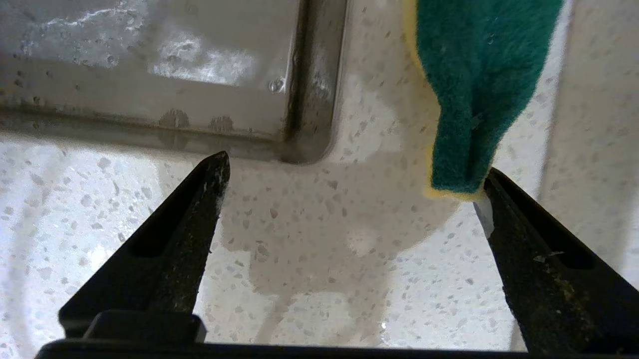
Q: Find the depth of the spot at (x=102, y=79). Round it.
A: 5 in
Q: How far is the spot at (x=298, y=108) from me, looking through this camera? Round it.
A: 6 in
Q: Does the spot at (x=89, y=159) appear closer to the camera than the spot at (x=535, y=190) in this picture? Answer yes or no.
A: yes
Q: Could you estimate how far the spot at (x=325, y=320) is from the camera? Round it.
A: 6 in
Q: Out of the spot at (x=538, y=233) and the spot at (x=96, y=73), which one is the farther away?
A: the spot at (x=96, y=73)
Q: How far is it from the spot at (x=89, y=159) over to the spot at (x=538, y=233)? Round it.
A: 6 in
